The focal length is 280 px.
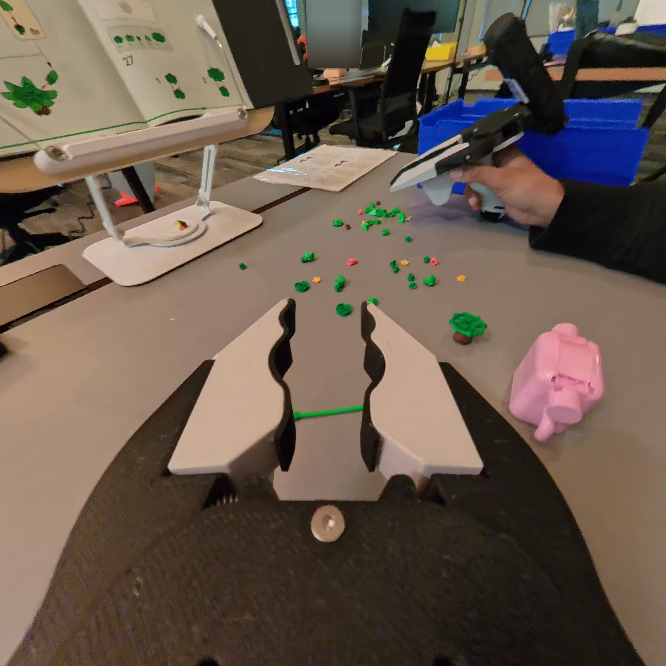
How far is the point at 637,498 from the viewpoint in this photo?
0.161m

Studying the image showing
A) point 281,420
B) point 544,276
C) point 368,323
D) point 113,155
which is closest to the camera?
point 281,420

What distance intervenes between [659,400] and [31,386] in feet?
1.639

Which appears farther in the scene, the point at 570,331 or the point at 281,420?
the point at 570,331

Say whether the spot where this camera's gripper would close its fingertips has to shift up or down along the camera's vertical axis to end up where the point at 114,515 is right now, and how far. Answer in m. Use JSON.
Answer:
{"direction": "down", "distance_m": 0.050}

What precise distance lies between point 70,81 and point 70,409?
11.07 inches

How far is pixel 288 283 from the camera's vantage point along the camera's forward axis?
0.328 meters

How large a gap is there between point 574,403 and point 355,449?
13.1cm

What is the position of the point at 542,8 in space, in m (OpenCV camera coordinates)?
(3.375, -5.223, 4.498)

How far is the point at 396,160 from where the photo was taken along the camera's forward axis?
2.089ft

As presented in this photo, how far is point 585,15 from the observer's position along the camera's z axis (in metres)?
1.324

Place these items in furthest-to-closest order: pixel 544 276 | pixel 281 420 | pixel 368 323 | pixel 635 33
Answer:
pixel 635 33
pixel 544 276
pixel 368 323
pixel 281 420

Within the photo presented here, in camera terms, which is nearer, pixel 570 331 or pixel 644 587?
pixel 644 587

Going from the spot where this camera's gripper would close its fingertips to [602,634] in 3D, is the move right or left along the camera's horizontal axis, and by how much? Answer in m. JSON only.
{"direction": "right", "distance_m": 0.040}

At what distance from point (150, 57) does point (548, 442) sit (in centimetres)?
47.6

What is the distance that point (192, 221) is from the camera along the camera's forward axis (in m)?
0.435

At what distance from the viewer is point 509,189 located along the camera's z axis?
0.330 m

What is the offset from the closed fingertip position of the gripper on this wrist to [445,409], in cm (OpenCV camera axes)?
(3.1, 3.6, -7.5)

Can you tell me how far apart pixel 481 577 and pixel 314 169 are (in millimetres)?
702

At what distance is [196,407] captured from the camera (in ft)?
0.253

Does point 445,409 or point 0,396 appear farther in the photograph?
point 0,396

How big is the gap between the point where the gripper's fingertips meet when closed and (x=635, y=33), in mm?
1826

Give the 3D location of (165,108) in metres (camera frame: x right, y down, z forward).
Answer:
(-0.170, -0.227, 0.283)

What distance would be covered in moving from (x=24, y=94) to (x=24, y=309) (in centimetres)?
21.7

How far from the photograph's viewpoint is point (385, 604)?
4.1 centimetres

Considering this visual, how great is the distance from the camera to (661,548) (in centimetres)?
14.6

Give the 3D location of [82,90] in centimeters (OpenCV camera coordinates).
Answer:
(-22.2, -21.6, 24.8)
